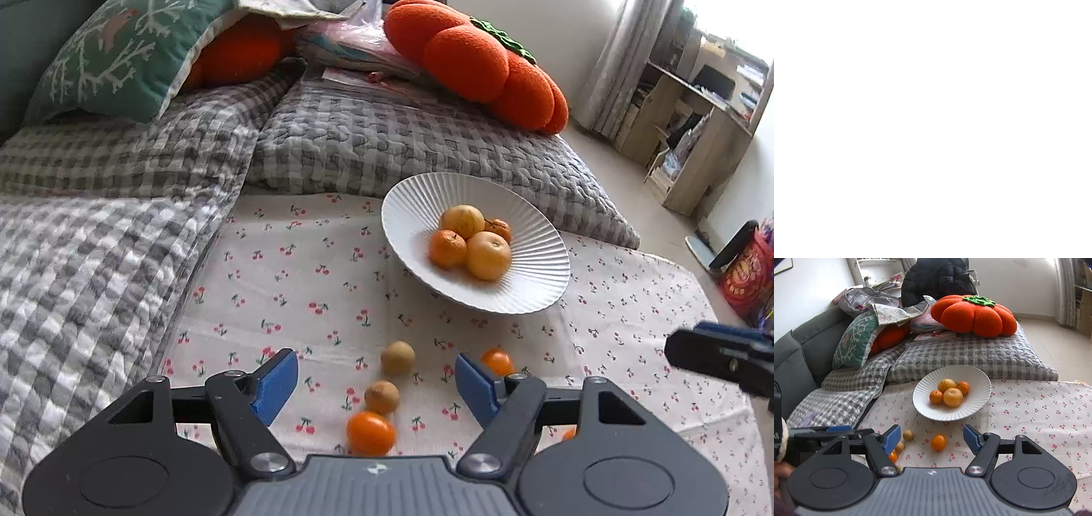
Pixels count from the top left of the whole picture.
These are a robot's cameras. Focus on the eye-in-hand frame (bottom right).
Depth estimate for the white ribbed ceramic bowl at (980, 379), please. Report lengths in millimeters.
392
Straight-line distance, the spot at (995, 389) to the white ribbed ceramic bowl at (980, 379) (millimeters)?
52
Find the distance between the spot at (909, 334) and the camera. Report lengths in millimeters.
790
